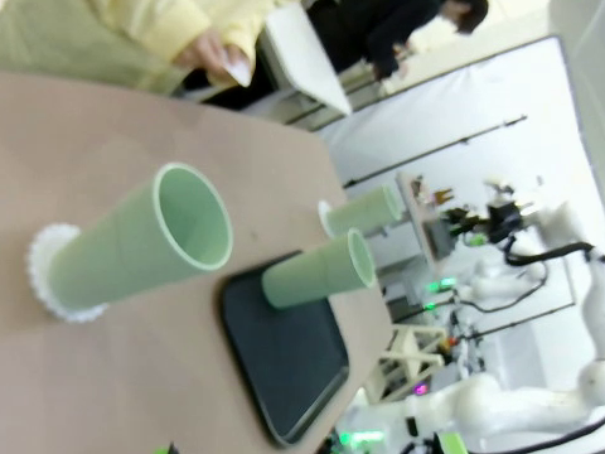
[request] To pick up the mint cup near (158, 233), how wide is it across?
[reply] roughly 0.071 m
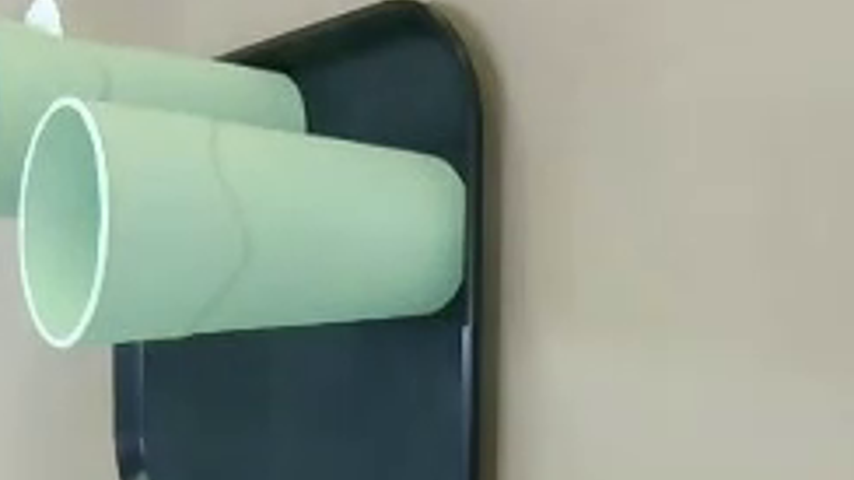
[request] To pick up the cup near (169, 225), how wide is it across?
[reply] roughly 0.072 m
